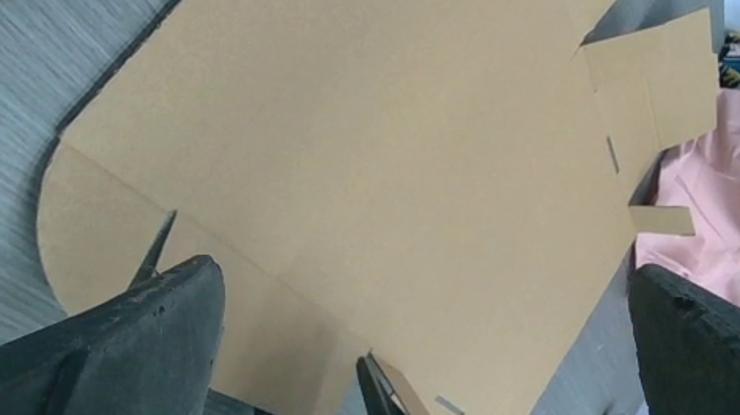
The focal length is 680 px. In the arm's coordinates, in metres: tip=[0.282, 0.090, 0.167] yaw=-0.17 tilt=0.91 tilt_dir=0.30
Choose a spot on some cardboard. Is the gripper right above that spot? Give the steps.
Cardboard: pixel (372, 121)
Going straight down, the gripper lands at: (97, 95)
Offset right in the picture ≈ 0.131 m
Offset up in the picture ≈ -0.055 m
Picture right, in the arm's axes = (cos(yaw), sin(yaw)) = (cos(-0.17), sin(-0.17)) = (0.986, -0.169)
Picture up, in the arm's axes = (-sin(yaw), cos(yaw)) = (0.169, 0.986)
Move = offset right × picture right + offset up × picture up = 0.131 × (0.986, -0.169) + (-0.055) × (0.169, 0.986) = (0.120, -0.076) m
Goal = tip + move = (0.282, 0.090) + (0.120, -0.076) = (0.402, 0.014) m
Distance to move = √(0.120² + (-0.076)²) = 0.142 m
Lined up (within 0.02 m)? 0.142 ≥ 0.02, so no
